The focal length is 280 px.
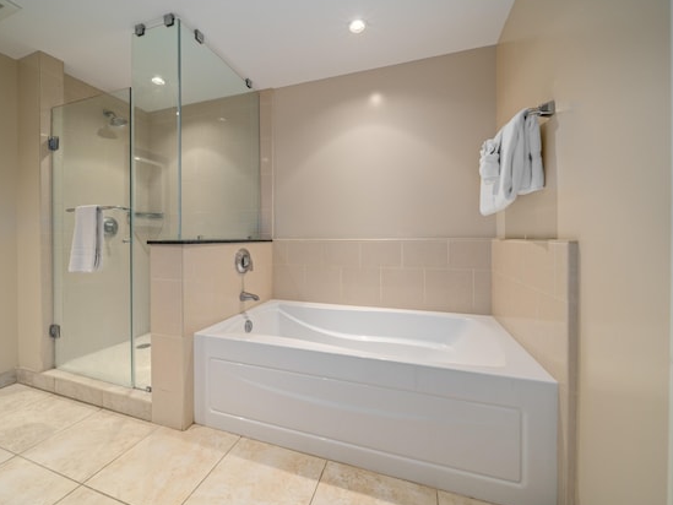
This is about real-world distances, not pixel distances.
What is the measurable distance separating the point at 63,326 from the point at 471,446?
2.68 metres

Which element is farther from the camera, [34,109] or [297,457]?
[34,109]

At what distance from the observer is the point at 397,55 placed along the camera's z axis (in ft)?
6.52

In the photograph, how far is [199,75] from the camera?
1.80 metres

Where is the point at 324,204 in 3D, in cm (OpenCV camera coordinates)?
(-11, -39, 225)

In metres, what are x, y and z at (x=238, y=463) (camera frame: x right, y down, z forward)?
(-0.45, 0.95, 1.25)

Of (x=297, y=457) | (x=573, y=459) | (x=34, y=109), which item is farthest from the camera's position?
(x=34, y=109)

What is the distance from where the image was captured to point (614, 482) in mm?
863

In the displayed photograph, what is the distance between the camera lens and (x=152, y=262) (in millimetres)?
1465

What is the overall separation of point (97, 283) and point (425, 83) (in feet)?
9.39

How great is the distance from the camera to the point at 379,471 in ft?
4.07

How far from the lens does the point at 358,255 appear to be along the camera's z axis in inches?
85.4

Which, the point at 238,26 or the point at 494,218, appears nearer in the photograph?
the point at 238,26

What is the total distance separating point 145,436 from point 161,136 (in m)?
1.71

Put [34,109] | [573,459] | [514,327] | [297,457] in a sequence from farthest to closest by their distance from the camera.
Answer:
1. [34,109]
2. [514,327]
3. [297,457]
4. [573,459]

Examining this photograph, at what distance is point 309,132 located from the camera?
2.25 metres

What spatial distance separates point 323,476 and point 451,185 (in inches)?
72.6

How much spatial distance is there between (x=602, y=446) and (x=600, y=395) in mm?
148

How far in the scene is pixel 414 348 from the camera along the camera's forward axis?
1.93m

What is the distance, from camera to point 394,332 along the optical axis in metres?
2.01

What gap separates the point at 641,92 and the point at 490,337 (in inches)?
47.2

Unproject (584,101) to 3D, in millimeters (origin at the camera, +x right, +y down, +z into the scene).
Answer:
(834, -515, 1014)
